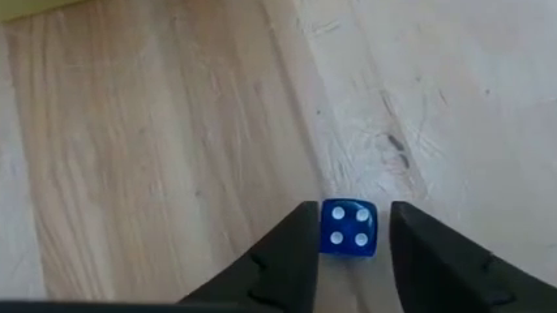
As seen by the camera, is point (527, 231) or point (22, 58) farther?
point (22, 58)

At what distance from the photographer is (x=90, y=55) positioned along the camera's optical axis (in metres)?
0.13

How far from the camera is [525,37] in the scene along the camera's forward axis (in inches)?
4.91

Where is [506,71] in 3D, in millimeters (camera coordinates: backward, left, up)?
(-123, -70, 26)

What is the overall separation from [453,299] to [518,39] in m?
0.10

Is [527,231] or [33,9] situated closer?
[527,231]

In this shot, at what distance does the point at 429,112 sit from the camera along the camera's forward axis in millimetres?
121

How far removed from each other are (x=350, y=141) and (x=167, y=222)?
0.06 meters

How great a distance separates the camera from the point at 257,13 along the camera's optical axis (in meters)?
0.13

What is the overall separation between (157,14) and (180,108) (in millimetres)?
33

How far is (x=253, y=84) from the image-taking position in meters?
0.13

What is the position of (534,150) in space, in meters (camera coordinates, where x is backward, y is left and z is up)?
(-0.116, -0.074, 0.002)

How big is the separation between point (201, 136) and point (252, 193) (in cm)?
2.2

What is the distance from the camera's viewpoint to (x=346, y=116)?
0.402 ft

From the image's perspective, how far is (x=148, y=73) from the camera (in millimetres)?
130

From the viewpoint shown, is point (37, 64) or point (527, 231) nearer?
point (527, 231)

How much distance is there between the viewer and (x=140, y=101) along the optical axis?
12.8 cm

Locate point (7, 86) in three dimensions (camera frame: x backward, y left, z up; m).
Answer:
(-0.131, 0.080, 0.021)

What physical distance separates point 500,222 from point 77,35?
136mm

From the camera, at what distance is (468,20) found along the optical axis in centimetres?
12.8

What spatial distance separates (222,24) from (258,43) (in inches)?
0.52
